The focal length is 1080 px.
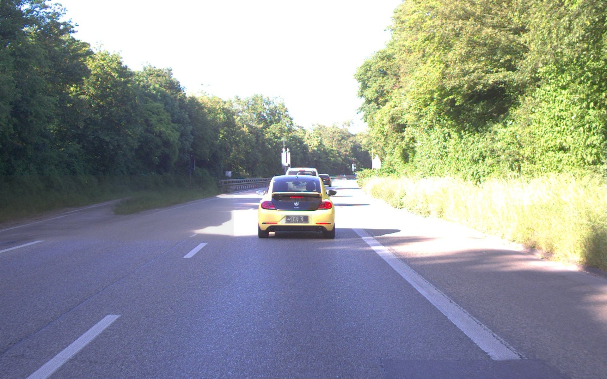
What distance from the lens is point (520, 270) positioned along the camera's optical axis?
17051 mm

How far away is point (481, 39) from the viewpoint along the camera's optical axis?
4050cm

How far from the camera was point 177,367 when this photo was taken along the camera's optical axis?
27.8 ft

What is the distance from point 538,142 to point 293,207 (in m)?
16.9

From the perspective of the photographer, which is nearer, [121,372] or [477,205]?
[121,372]

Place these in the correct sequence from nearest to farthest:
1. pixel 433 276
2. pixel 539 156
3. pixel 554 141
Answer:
pixel 433 276
pixel 554 141
pixel 539 156

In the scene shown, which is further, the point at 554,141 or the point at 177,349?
the point at 554,141

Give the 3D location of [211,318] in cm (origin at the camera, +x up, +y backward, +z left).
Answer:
(-137, -1122, 93)

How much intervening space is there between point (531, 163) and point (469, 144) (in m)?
8.43

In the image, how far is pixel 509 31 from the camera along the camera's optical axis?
37937mm

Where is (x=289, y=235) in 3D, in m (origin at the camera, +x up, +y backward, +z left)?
(-1.16, -25.63, 0.30)

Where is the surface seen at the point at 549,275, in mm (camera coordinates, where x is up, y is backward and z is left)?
(-1350, -16396, -3762)

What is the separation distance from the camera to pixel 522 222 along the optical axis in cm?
2381

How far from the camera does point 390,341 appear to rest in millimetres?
9868

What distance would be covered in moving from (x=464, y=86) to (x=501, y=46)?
412cm

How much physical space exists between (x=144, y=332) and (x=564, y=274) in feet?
27.3

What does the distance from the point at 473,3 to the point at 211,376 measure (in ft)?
103

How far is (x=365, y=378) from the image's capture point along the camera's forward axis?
26.1ft

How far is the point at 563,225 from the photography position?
20256mm

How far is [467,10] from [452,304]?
2701 cm

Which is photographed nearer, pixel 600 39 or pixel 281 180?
pixel 281 180

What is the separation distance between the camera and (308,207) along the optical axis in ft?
77.2

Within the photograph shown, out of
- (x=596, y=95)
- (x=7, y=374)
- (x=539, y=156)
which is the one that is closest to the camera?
(x=7, y=374)
